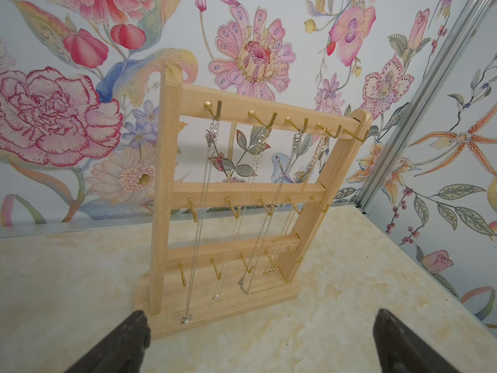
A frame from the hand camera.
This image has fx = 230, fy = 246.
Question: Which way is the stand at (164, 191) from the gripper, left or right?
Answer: left

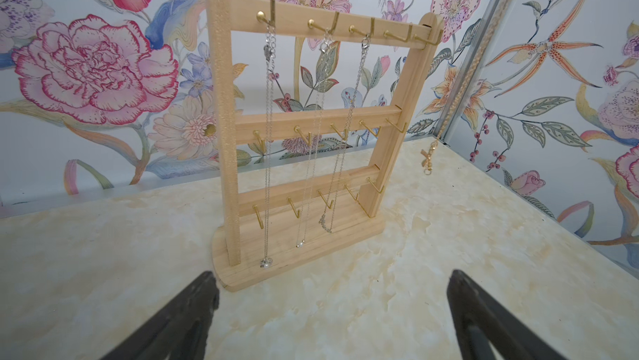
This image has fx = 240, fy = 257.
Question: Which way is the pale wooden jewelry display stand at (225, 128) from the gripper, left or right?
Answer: left

